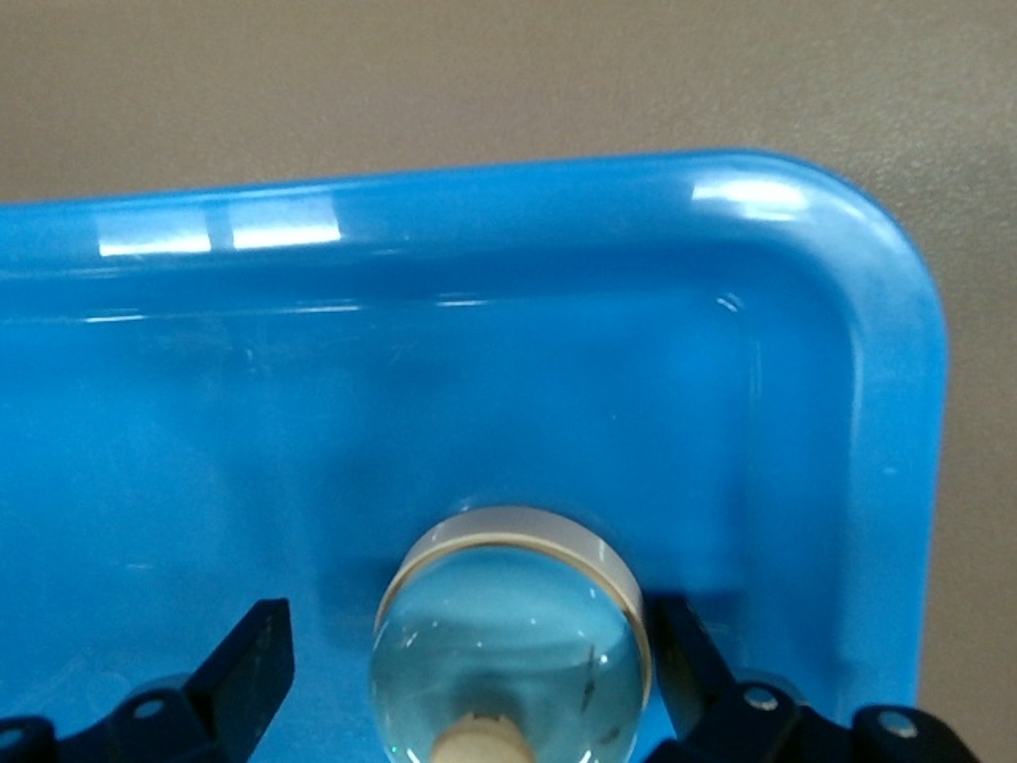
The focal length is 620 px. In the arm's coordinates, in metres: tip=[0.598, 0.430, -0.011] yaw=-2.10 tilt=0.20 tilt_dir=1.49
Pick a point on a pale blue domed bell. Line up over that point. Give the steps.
Pale blue domed bell: at (512, 644)
Spot straight below the gripper: (471, 607)
Gap right in the picture ≈ 0.018 m
Gap up in the picture ≈ 0.021 m (measured in the arm's xy plane; from this camera angle, the point appears below the landing spot)
Picture right, in the arm's axes = (cos(yaw), sin(yaw)) = (cos(-2.10), sin(-2.10)) = (-0.505, -0.863)
Picture up, in the arm's axes = (-sin(yaw), cos(yaw)) = (0.863, -0.505)
Move = gap right · picture right + gap up · picture up = 0.018 · (-0.505, -0.863) + 0.021 · (0.863, -0.505) = (0.009, -0.026) m
Target = tip + move = (0.598, 0.430) + (0.009, -0.026) = (0.607, 0.404) m
Distance to move = √(0.009² + (-0.026)²) = 0.028 m
Lined up already (within 0.02 m)? 0.028 ≥ 0.02, so no
